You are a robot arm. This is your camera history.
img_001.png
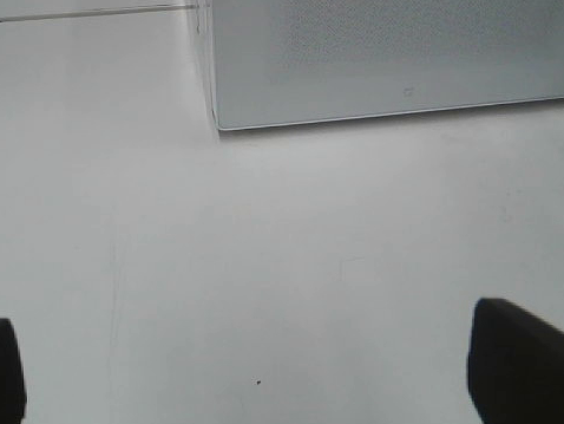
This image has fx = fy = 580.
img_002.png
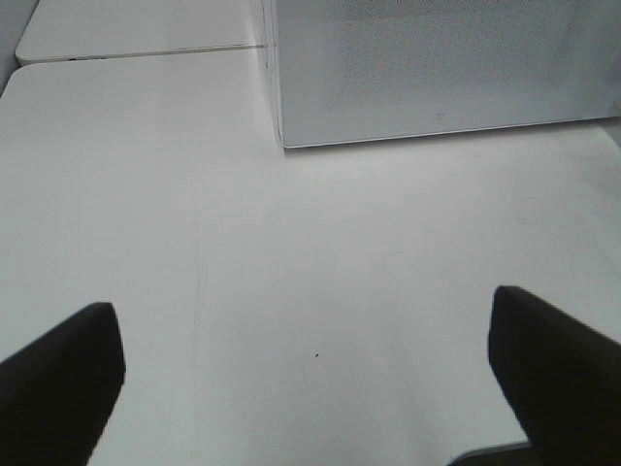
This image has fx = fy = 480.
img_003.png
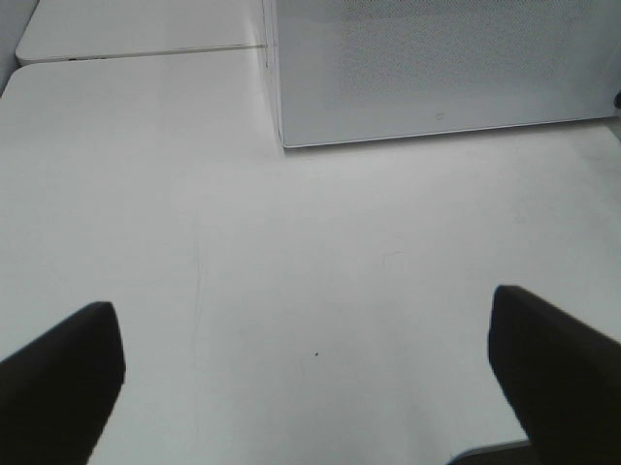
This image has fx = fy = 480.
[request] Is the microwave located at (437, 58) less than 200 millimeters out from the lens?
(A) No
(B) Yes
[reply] A
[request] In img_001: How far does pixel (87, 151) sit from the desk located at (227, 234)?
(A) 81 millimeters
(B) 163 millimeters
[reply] B
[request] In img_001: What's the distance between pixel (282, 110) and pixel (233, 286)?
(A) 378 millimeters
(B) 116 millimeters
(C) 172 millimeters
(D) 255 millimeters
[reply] C
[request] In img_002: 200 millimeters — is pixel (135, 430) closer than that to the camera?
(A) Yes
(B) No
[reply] B
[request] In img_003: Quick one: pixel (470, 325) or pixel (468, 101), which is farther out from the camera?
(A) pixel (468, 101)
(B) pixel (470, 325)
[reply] A
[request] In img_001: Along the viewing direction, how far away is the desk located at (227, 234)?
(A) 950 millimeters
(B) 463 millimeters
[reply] B
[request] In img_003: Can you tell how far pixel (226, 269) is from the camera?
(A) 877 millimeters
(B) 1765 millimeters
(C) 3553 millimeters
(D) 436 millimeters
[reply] D
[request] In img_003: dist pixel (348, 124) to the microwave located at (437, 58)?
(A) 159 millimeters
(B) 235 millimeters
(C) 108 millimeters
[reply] C
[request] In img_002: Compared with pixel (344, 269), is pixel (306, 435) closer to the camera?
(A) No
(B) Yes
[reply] B
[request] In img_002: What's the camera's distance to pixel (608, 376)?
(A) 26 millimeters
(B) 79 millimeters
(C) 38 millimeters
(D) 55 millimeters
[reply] B
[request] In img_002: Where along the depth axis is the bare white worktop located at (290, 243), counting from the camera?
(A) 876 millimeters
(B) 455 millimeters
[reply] B
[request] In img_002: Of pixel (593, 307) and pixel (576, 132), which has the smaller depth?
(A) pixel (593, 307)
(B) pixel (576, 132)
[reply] A
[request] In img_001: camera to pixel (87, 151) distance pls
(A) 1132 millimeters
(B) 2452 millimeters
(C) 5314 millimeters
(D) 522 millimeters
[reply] D
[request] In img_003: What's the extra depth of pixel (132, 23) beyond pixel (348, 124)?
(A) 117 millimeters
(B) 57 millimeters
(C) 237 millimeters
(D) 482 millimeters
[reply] C
